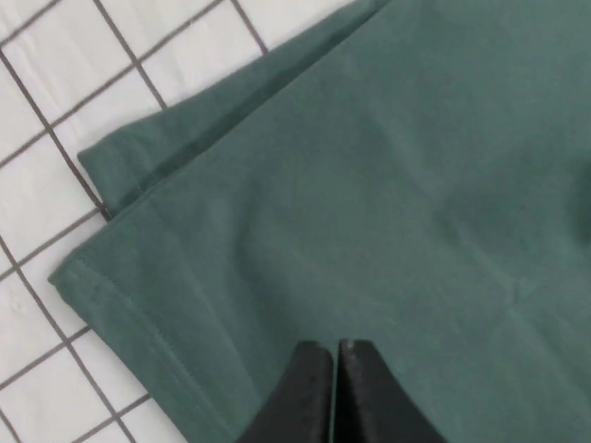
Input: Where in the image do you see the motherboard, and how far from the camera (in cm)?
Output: I can't see the motherboard here.
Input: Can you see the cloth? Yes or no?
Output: Yes
